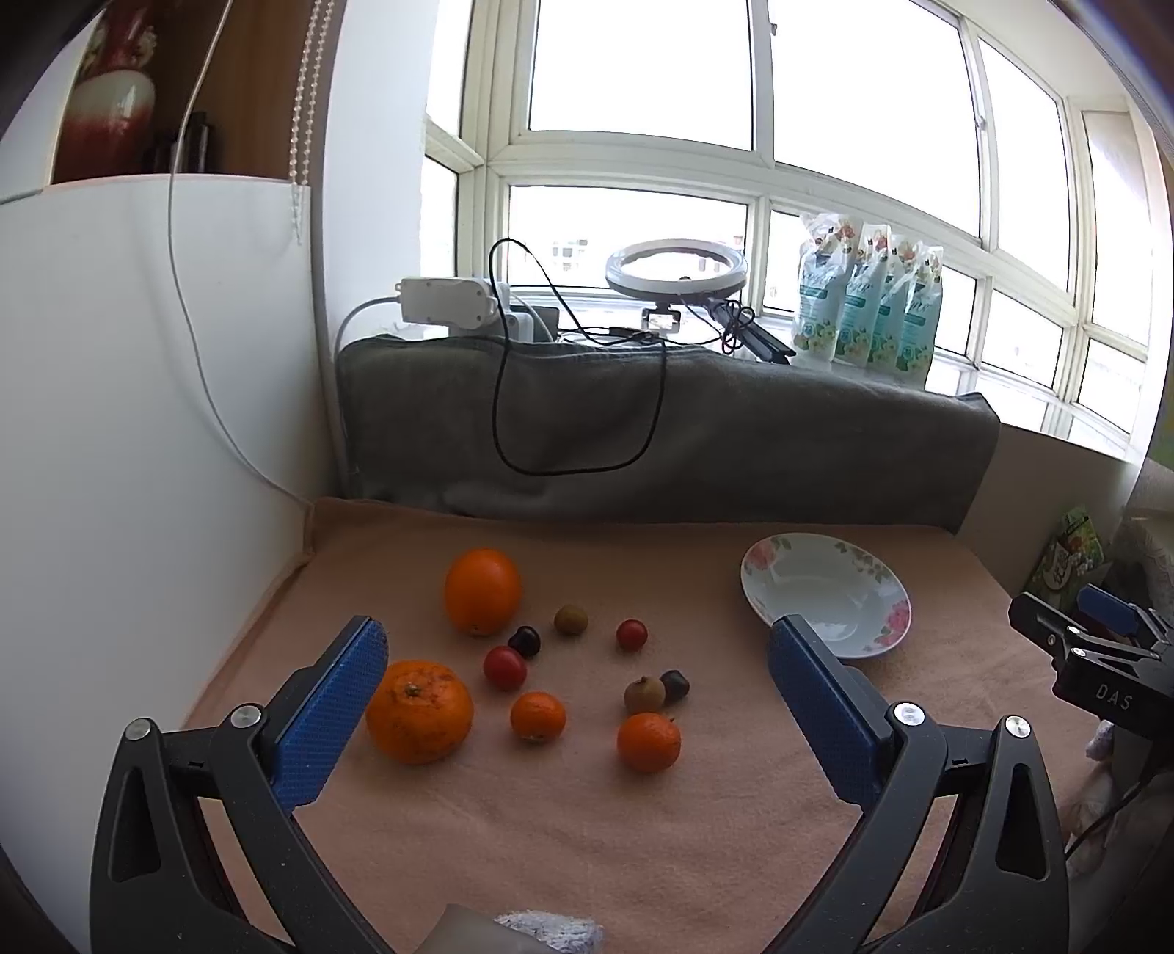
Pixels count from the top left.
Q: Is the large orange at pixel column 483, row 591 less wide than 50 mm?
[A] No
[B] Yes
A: A
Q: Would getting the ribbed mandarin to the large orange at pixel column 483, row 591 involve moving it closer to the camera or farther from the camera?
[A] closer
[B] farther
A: B
